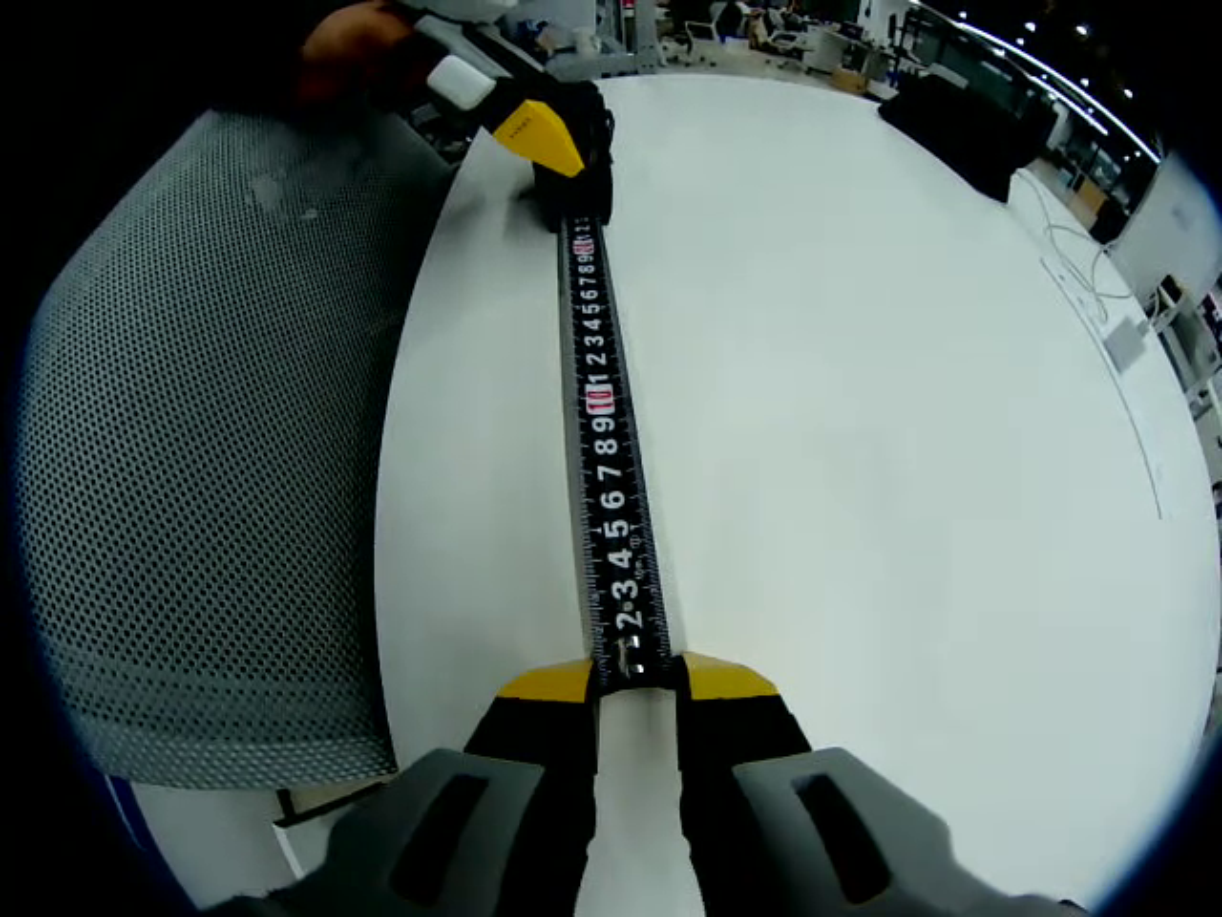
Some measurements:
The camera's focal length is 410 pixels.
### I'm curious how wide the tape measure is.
The tape measure is roughly 24 mm across.

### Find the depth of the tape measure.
From the lens, the tape measure is about 121 mm away.

